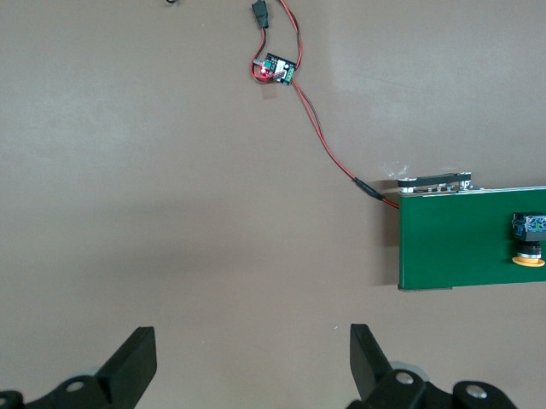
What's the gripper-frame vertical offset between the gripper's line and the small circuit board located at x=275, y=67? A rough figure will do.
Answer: 25 cm up
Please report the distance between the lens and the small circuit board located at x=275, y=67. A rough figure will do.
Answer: 51 cm
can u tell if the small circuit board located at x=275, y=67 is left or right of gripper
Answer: Right
